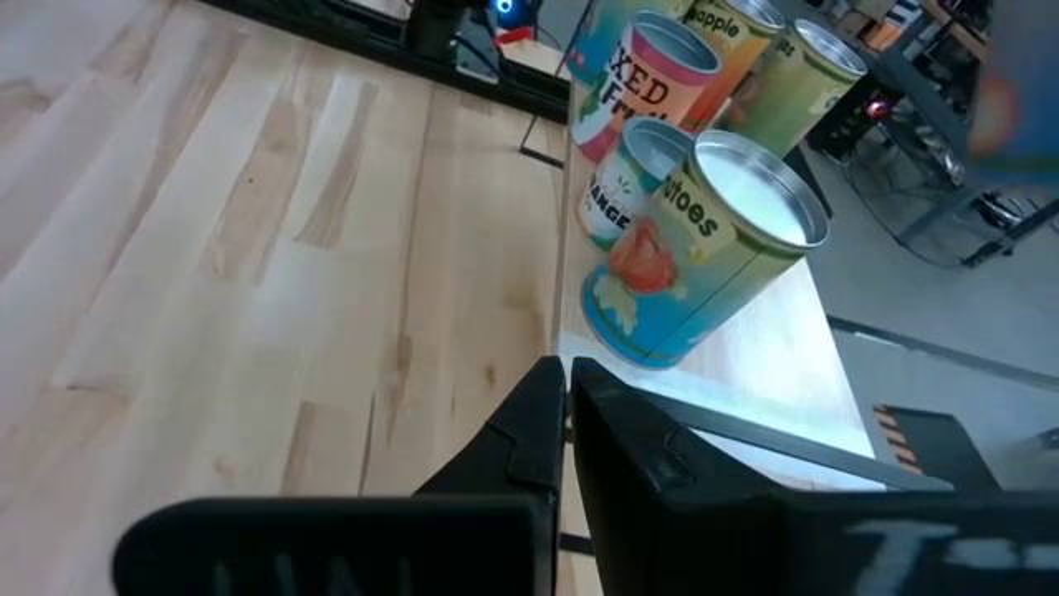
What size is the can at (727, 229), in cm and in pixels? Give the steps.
Real size ~ 11.4 cm
Opposite edges: (627, 359), (781, 160)
Apparent size = sqrt((781 - 627)**2 + (359 - 160)**2) = 252 px
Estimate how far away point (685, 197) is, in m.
0.217
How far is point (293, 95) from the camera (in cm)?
51.0
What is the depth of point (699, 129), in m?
0.445
